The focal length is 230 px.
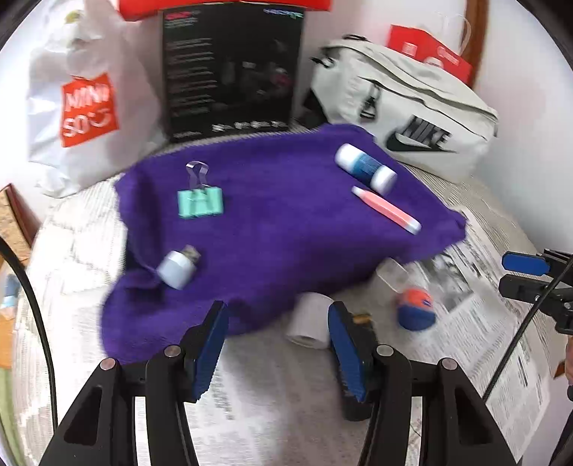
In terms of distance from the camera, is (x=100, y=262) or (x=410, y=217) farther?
(x=410, y=217)

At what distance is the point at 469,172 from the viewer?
34.1 centimetres

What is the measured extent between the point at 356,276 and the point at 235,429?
0.465 ft

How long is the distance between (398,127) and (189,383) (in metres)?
0.400

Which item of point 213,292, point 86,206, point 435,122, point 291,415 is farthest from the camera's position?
point 435,122

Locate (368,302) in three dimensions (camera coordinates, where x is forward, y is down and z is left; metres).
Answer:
(0.181, 0.058, -0.071)

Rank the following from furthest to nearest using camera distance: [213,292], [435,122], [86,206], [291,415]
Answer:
[435,122]
[86,206]
[213,292]
[291,415]

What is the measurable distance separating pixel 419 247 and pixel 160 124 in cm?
39.1

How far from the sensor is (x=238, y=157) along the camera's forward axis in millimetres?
276

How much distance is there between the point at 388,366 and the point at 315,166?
0.906ft

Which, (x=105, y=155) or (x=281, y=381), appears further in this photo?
(x=105, y=155)

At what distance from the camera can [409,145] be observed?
32.7 cm

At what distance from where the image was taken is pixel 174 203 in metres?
0.229

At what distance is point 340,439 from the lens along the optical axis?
4.06 inches

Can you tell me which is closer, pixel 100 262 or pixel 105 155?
pixel 100 262

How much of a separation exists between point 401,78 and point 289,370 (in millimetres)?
422

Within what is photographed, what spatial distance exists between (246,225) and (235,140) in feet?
0.407

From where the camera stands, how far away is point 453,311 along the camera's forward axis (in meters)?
0.178

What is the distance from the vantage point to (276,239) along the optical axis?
0.692 feet

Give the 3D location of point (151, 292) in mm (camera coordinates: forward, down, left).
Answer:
(143, 42, 98)

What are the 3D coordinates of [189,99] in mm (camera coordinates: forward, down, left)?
(285, -205, 145)

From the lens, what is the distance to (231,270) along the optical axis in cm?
18.4

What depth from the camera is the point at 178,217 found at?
216mm
